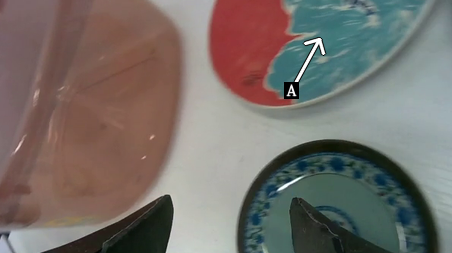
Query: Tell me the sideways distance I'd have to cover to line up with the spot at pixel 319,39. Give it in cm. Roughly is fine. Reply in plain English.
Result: The horizontal offset in the image from the tool tip to the spot at pixel 319,39 is 7 cm right.
